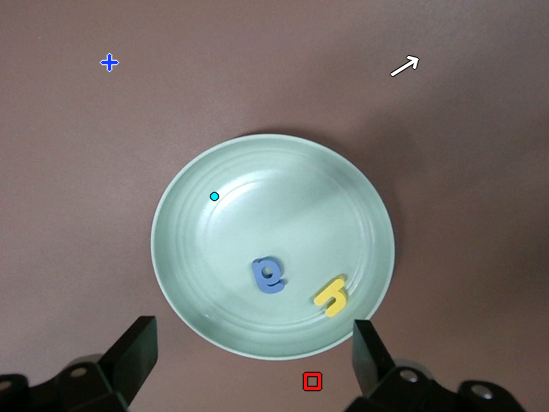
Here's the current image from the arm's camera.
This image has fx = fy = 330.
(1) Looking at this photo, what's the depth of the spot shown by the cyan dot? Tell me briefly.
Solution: 28.2 cm.
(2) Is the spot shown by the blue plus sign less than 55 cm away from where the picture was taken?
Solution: yep
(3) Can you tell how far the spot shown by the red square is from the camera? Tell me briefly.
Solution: 33.6 cm or so.
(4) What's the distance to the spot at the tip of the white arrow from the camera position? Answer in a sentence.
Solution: It's roughly 24.9 cm from the lens.
